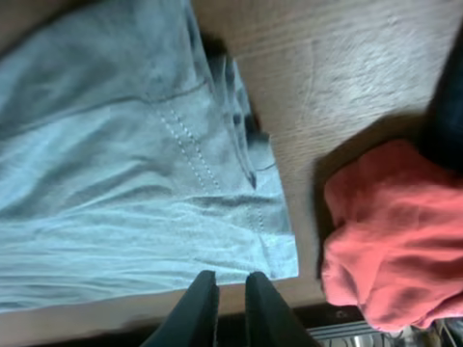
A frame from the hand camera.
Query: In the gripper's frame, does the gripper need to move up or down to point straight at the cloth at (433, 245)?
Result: down
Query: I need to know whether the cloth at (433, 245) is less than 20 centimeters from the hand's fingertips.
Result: yes
